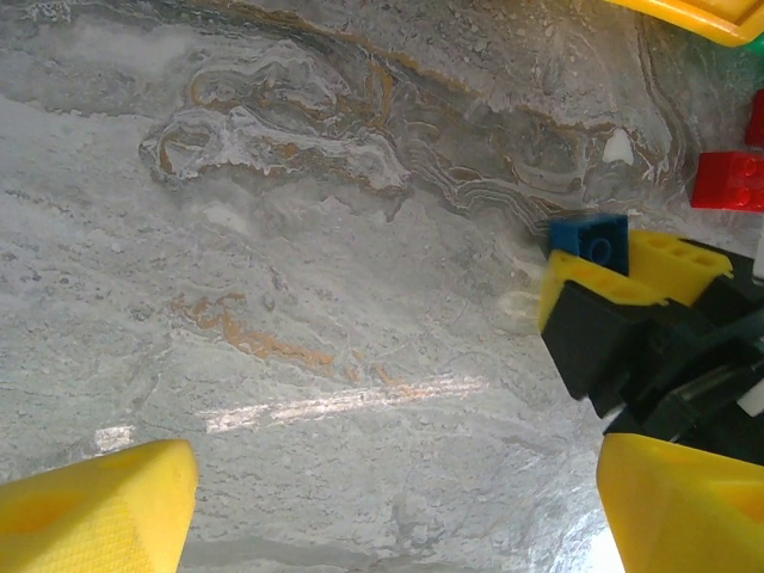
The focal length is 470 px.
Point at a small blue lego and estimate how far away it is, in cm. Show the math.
Pixel: (592, 238)
Opposite edges: (549, 244), (627, 244)
Apparent span = 627 − 549 = 78 px
Actual span ≈ 3.7 cm
Distance from the camera = focal length × actual span / apparent span = 470 × 3.7 / 78 = 22.3 cm
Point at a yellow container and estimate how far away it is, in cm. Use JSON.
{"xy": [731, 23], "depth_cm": 21.1}
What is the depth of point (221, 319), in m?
0.189
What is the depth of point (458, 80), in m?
0.206
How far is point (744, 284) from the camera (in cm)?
18.5
